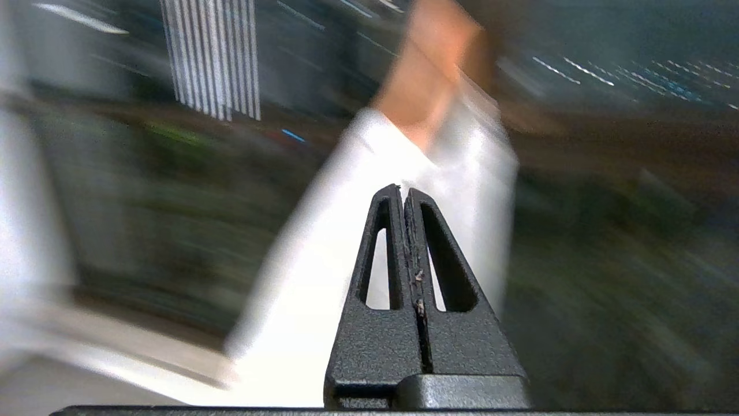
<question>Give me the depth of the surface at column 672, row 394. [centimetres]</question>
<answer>~88.2 cm</answer>
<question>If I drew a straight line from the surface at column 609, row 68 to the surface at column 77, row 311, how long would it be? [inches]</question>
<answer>~71.4 in</answer>
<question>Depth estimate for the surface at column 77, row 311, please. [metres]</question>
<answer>~1.385 m</answer>
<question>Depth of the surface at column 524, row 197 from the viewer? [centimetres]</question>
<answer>~80.8 cm</answer>
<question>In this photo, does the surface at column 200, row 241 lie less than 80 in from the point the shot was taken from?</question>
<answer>Yes</answer>
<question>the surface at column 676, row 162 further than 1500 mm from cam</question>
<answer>No</answer>
